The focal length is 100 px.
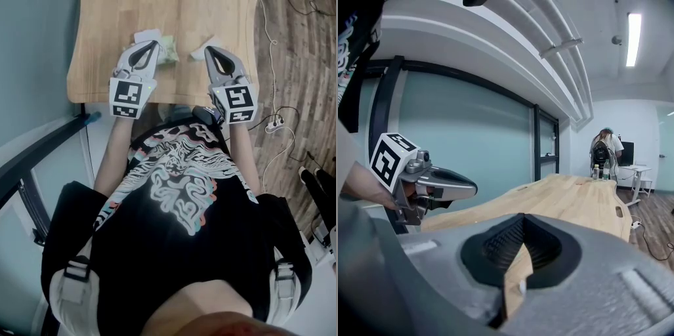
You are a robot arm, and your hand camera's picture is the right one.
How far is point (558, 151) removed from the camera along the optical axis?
2.00 meters

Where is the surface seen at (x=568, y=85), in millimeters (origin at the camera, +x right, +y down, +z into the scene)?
(838, -1181, 974)

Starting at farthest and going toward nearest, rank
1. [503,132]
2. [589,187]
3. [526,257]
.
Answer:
[503,132] > [589,187] > [526,257]

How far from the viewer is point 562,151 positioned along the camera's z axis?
6.390 ft

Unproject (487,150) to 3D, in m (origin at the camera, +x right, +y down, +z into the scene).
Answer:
(-0.193, -0.184, 1.015)

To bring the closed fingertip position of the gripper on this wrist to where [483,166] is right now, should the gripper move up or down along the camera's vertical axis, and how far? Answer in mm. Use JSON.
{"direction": "up", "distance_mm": 67}

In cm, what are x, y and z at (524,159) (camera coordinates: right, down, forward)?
(26.8, -12.9, 140.6)

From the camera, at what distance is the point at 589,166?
221.5 cm

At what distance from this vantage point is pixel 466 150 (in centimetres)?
88.3

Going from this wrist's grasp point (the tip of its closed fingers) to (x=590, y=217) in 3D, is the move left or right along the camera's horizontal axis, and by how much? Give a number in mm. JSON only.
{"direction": "right", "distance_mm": 368}

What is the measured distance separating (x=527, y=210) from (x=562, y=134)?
2.02m

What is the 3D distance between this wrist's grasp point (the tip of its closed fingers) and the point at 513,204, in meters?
0.49

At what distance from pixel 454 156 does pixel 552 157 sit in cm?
173.7

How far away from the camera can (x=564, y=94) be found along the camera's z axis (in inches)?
49.20

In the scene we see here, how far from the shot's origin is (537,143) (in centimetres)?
140.1

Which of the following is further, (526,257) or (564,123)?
(564,123)

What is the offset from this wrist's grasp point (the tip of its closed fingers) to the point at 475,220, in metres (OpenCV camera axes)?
(-0.160, 0.196, 0.332)

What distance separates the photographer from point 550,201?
55.1cm

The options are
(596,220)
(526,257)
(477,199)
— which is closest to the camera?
(526,257)

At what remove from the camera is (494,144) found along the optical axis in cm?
106.2

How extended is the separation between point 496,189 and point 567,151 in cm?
170.7

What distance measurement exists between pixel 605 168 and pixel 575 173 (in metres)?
2.18

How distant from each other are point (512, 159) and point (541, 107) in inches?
40.61

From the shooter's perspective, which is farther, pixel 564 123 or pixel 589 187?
pixel 564 123

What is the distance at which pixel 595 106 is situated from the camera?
1.81 meters

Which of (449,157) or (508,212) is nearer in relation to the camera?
(508,212)

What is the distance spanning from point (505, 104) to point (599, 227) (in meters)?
1.36
